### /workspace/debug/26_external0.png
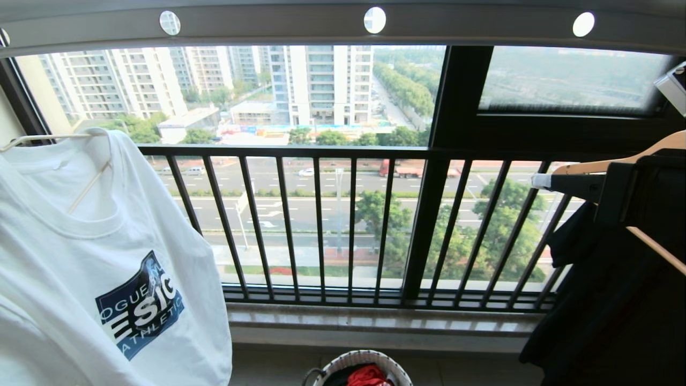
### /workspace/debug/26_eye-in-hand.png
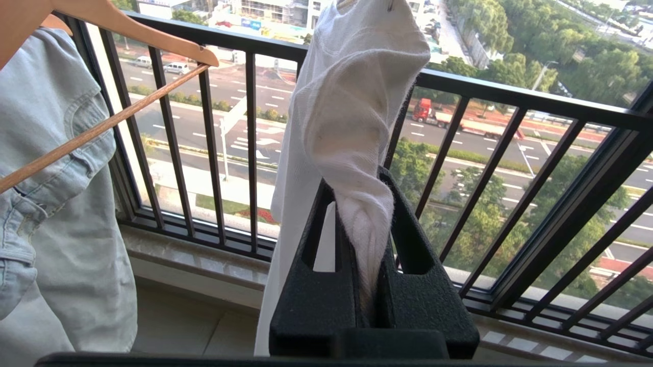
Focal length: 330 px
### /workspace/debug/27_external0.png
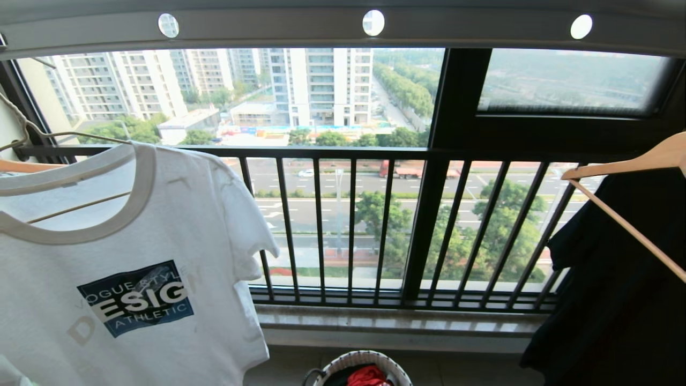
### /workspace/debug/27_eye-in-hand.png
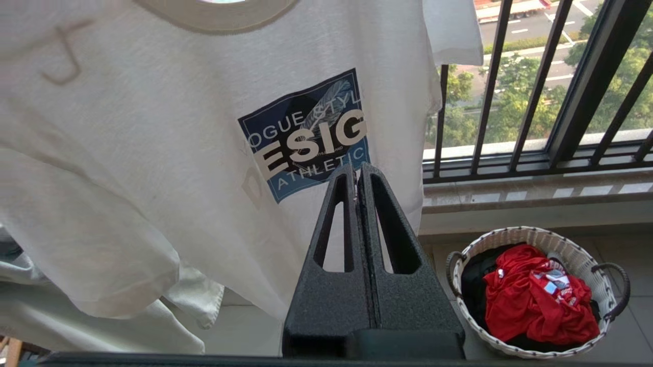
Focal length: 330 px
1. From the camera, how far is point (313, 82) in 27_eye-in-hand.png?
13.1 in
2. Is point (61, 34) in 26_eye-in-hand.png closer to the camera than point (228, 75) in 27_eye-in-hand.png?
no
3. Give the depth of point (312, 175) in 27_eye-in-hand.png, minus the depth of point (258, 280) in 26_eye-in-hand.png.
-29.6 in
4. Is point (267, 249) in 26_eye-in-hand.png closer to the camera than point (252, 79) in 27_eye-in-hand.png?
no
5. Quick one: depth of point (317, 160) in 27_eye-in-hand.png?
15.1 in
